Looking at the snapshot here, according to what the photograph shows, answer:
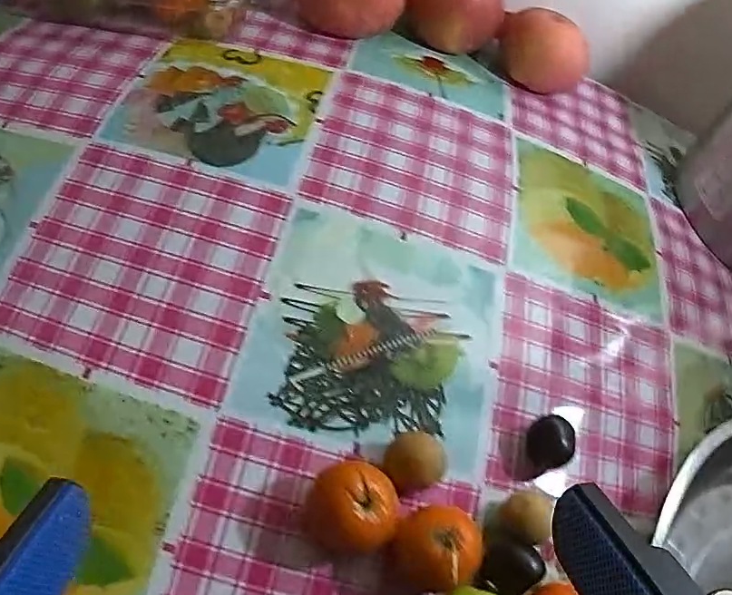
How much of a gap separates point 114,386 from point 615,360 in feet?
0.871

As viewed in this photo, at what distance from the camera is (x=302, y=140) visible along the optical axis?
1.038 feet

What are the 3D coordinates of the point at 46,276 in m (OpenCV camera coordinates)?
(-0.153, -0.012, 0.237)

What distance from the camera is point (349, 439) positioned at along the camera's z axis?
23.9 cm

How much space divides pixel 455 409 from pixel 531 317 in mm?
75

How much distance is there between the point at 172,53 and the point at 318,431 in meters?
0.268

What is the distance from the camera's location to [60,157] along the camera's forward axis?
0.272 metres

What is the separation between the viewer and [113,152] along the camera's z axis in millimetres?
281

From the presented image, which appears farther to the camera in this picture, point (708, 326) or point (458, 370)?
point (708, 326)

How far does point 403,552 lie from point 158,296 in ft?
0.519

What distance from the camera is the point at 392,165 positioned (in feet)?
1.061

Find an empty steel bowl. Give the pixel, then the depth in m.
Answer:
(707, 471), 0.263 m

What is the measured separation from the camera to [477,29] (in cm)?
38.5

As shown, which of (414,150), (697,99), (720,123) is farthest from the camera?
(697,99)

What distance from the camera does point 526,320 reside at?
29.6cm

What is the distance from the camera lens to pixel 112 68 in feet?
1.025

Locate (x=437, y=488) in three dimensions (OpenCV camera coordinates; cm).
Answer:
(3.3, 8.5, 23.8)

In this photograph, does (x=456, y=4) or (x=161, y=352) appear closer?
(x=161, y=352)
